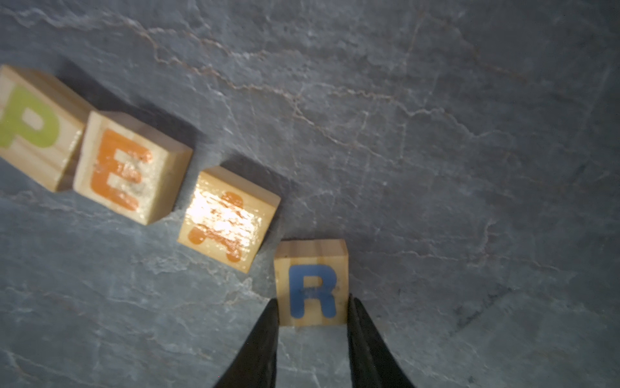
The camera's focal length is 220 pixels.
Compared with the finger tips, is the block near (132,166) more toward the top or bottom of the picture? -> top
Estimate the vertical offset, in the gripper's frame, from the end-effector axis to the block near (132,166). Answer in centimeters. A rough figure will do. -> 6 cm up
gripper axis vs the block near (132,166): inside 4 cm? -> no
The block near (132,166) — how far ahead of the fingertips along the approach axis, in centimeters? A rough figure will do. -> 1 cm
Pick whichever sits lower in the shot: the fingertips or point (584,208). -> the fingertips
